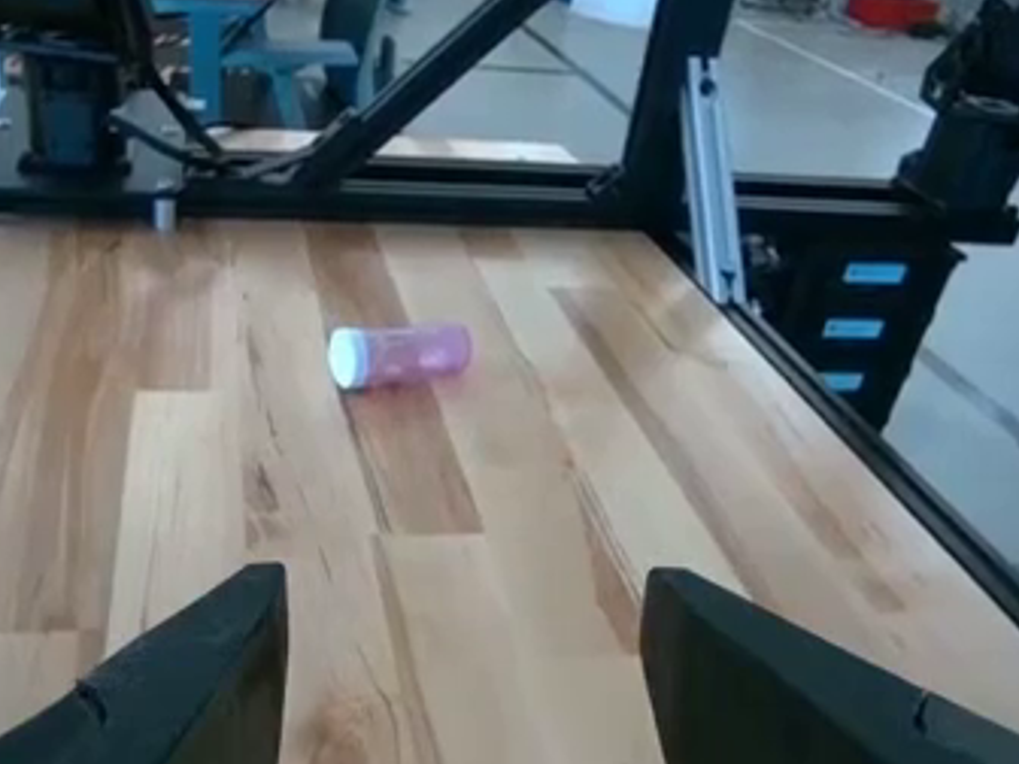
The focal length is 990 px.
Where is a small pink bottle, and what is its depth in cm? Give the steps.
Position in the image: (377, 356)
Edges: (328, 359), (471, 354)
Size in pixels = sqrt((471 - 328)^2 + (359 - 354)^2) = 143 px
Physical size: about 6.7 cm
Distance = focal length * physical size / size in pixels = 990 * 6.7 / 143 = 46.4 cm
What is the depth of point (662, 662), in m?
0.099
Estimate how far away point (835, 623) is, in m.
0.342
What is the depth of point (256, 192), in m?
0.593
